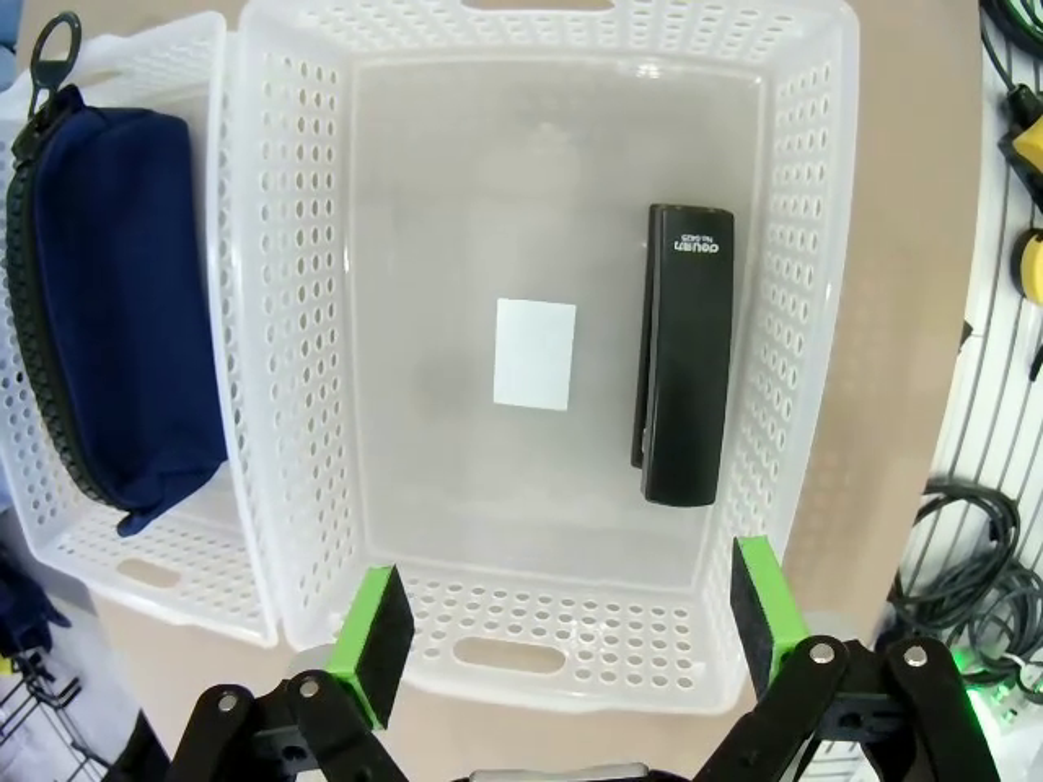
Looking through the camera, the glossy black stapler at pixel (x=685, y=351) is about 0.216 metres away.
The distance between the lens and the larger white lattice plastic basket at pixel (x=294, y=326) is 0.238 metres.
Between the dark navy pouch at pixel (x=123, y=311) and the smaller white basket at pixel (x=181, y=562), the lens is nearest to the dark navy pouch.
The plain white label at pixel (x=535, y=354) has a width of 0.034 metres.
